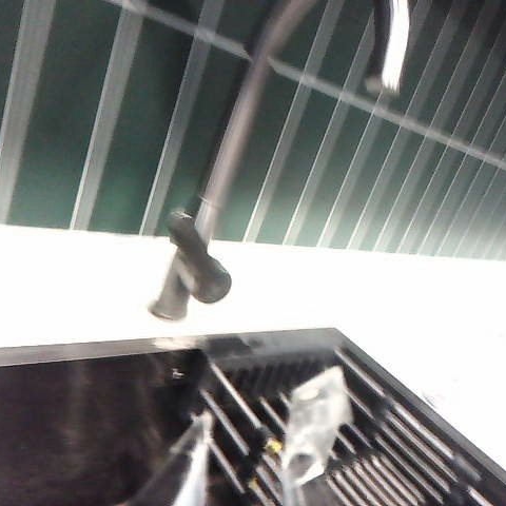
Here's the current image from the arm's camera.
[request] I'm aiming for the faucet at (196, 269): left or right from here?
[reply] left
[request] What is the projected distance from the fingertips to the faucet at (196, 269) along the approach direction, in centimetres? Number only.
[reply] 31.7
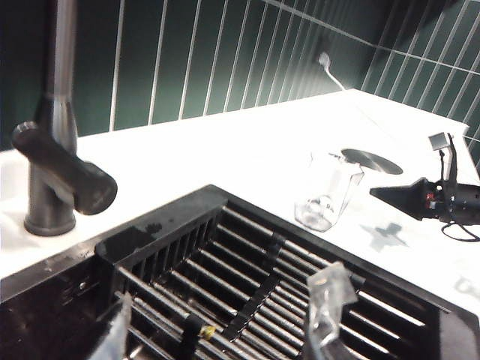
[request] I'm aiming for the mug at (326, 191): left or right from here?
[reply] right
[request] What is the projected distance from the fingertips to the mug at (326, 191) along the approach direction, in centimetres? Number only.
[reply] 34.6
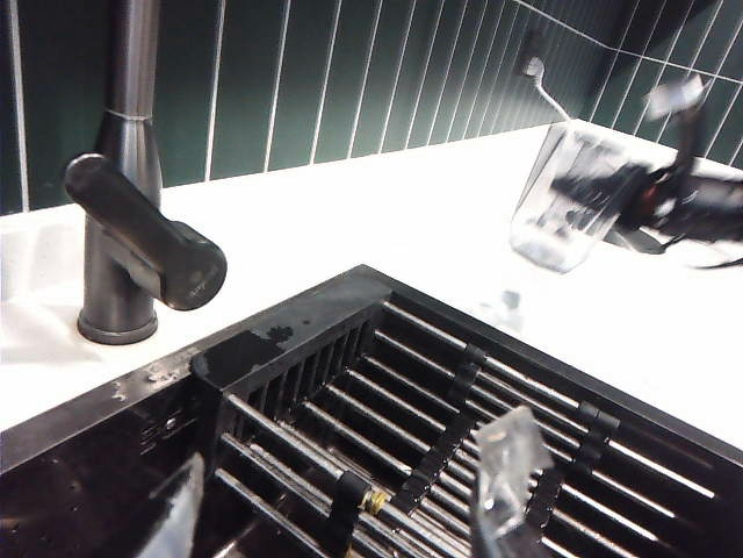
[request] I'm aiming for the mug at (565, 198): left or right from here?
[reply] right
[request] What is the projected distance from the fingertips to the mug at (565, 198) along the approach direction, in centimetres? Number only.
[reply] 31.5
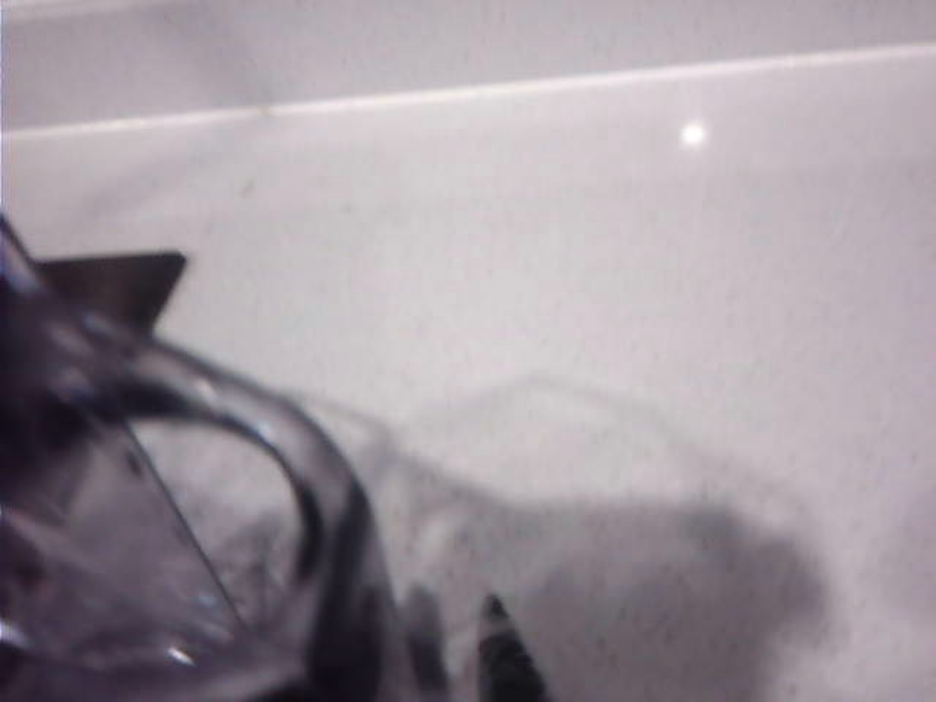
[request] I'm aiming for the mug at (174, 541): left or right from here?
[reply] left
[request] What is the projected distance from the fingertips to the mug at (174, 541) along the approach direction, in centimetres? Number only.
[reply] 4.6
